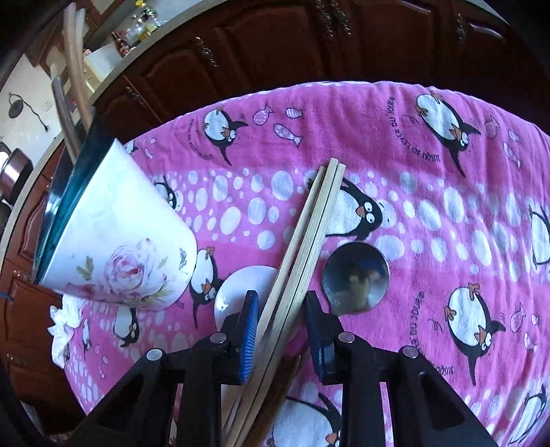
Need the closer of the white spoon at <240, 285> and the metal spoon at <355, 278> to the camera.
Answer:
the metal spoon
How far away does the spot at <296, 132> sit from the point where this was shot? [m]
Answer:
about 0.15 m
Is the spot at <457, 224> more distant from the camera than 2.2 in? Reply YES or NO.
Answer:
YES
